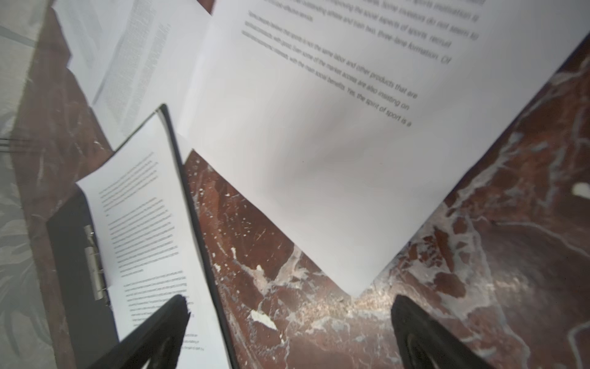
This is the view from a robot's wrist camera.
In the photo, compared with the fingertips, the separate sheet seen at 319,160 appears higher.
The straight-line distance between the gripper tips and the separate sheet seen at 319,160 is 8.5 centimetres.
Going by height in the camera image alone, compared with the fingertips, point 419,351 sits lower.
